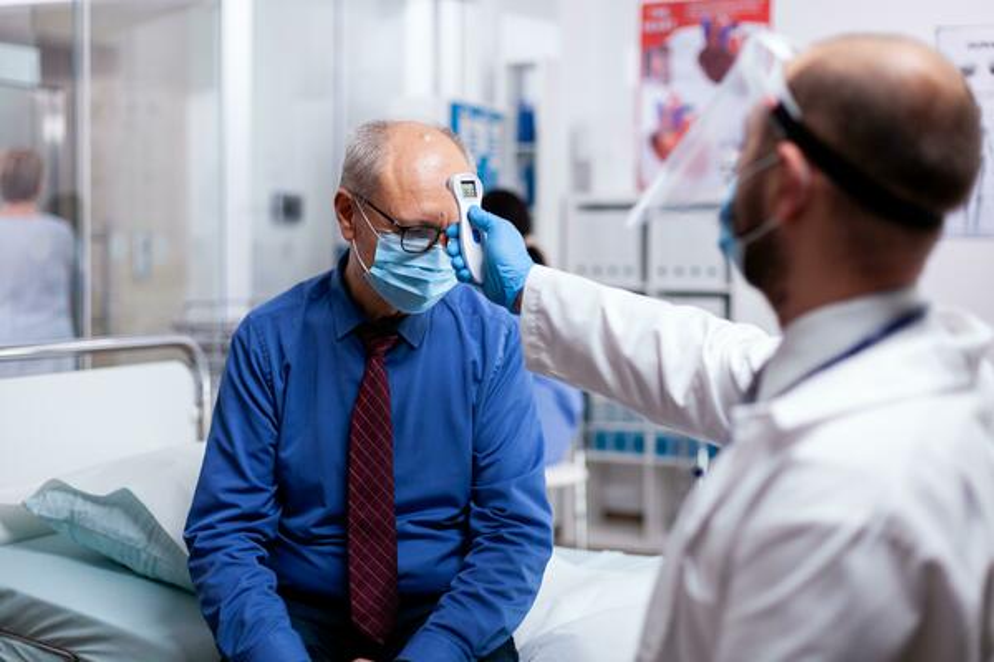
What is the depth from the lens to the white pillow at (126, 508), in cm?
199.6
